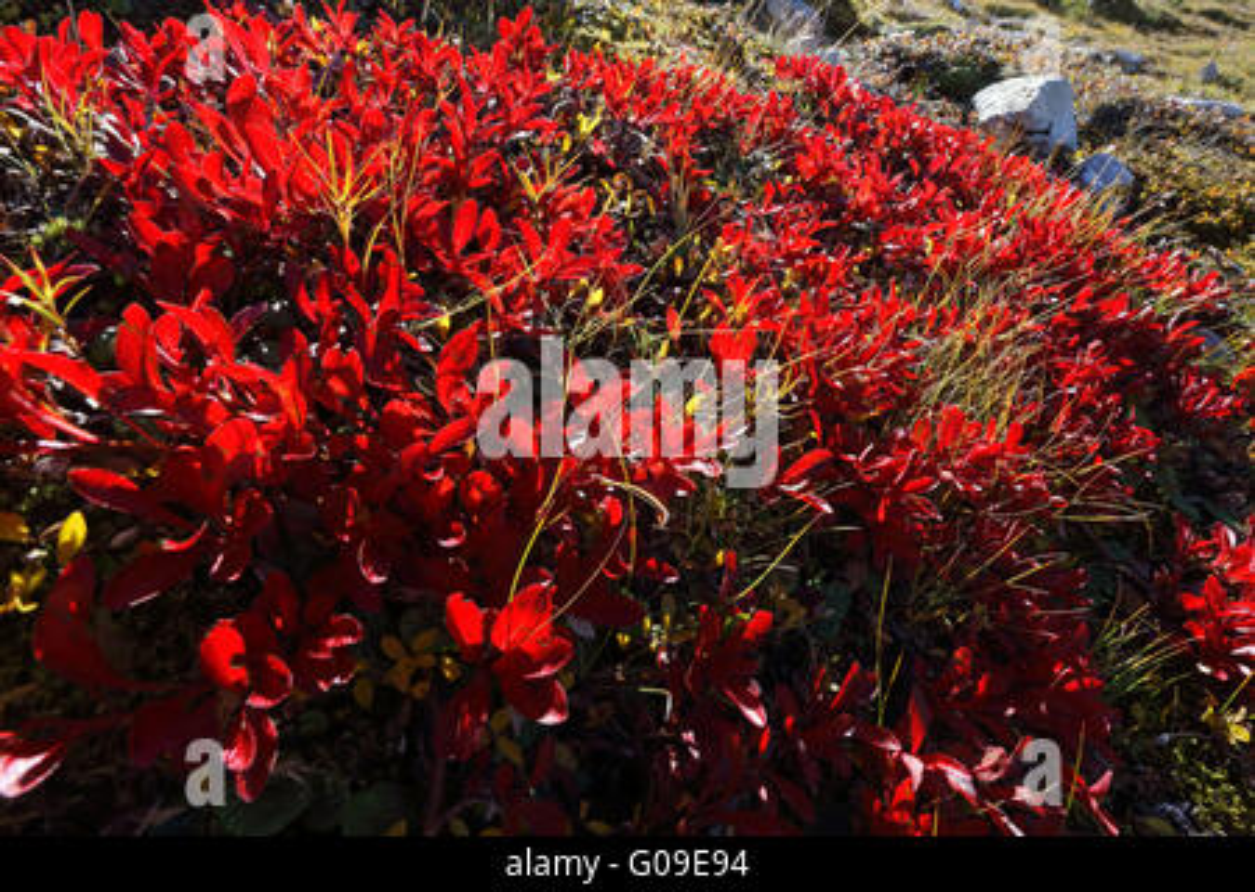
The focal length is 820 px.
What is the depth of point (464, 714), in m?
0.397
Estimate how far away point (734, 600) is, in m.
0.484
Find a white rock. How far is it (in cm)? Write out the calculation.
Position in the image: (1030, 110)
Edge pixels: (974, 98), (1075, 121)
Size in pixels = √((1075 - 974)² + (121 - 98)²) = 104 px
Physical size ≈ 20.0 cm
Distance = focal length · physical size / size in pixels = 820 · 20.0 / 104 = 157.7 cm
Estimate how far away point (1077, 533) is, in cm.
66.1
